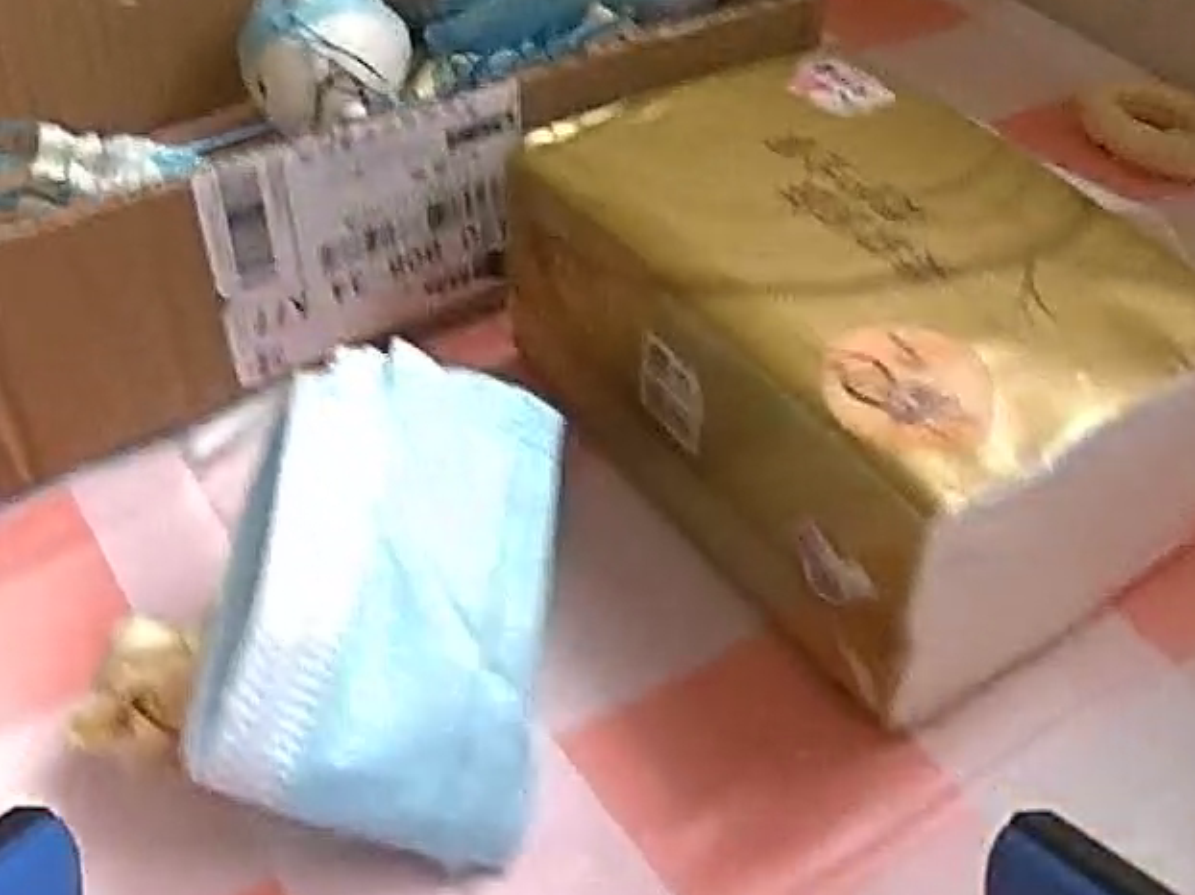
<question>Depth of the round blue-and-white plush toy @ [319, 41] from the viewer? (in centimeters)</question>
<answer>36.0 cm.</answer>
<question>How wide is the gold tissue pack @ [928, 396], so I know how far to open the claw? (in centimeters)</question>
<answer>14.3 cm.</answer>
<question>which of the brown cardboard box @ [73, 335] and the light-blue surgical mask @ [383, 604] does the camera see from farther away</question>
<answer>The brown cardboard box.</answer>
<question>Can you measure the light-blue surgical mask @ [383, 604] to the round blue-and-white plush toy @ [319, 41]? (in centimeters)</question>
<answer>19.2 cm.</answer>
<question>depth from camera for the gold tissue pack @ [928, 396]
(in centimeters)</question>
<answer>23.3 cm.</answer>
